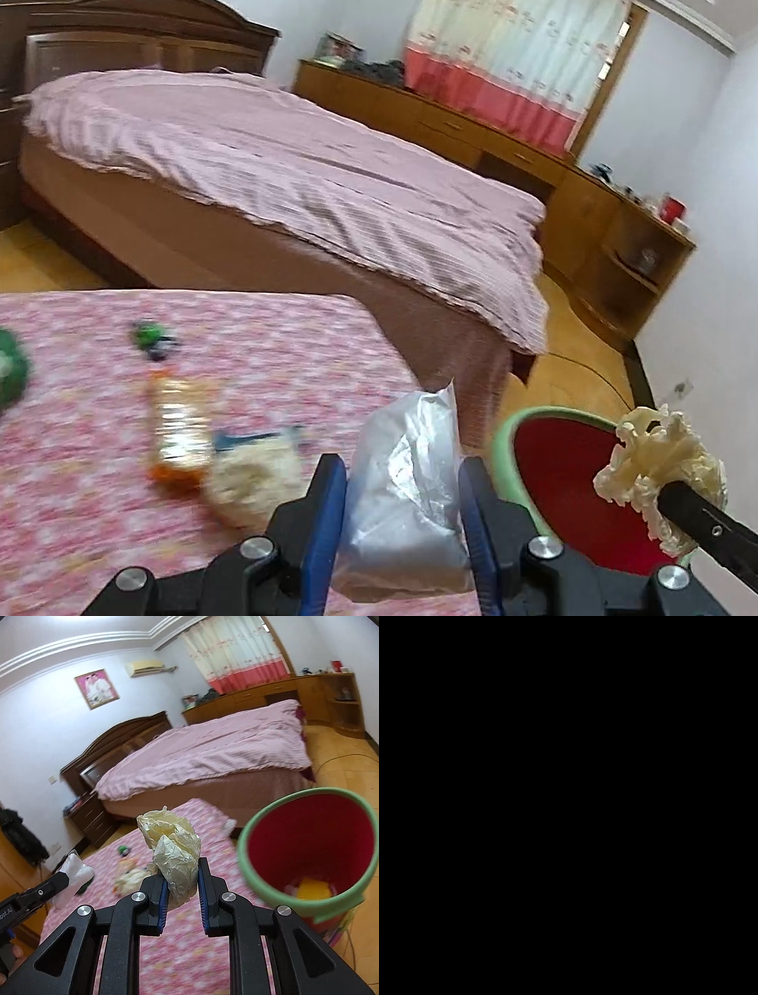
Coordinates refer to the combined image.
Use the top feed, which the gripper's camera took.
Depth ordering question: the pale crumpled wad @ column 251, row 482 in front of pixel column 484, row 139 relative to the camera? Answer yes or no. yes
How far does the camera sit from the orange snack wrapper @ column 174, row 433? 252 mm
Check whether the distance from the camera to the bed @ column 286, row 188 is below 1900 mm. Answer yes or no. yes
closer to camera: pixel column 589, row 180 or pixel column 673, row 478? pixel column 673, row 478
